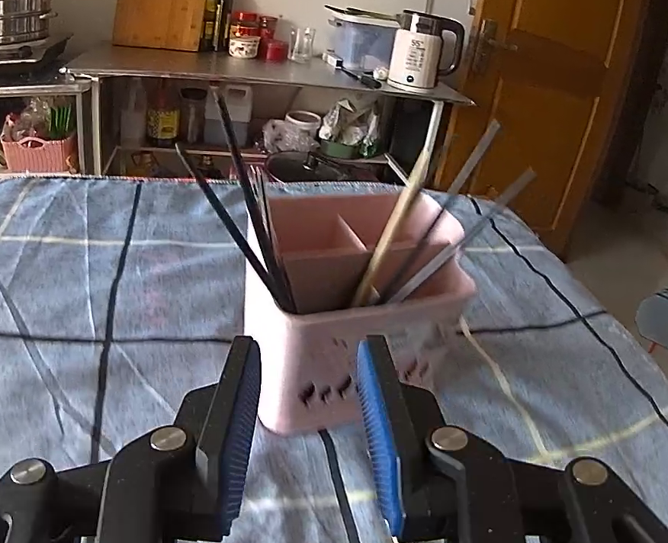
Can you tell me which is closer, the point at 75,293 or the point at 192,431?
the point at 192,431

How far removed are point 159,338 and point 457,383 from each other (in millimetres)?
255

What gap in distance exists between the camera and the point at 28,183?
529 mm

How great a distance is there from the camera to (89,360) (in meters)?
0.33

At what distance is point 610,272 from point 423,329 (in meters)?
2.27

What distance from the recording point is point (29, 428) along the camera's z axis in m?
0.27

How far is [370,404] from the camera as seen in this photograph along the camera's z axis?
0.10 m

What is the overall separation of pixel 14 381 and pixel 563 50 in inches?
70.27

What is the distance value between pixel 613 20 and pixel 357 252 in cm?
177.2

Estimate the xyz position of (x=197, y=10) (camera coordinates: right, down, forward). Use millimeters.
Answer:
(-448, -854, 1324)

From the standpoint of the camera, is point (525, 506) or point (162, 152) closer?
point (525, 506)

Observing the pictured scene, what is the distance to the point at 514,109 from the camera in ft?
4.97

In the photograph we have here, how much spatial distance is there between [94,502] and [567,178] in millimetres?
2022

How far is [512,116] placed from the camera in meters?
1.53

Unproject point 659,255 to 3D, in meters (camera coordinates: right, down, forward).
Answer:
(2.070, -0.048, 2.455)

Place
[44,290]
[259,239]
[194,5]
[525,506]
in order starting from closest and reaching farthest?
[525,506]
[259,239]
[44,290]
[194,5]

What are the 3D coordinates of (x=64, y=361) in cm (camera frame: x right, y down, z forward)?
(-21.2, 7.6, 32.4)

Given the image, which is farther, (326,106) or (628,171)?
(628,171)

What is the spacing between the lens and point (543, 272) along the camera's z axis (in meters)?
0.57

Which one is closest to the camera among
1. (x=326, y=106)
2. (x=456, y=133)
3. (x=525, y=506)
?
(x=525, y=506)

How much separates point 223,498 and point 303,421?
0.863 feet

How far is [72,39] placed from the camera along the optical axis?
1306 millimetres

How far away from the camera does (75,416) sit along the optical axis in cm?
28.8
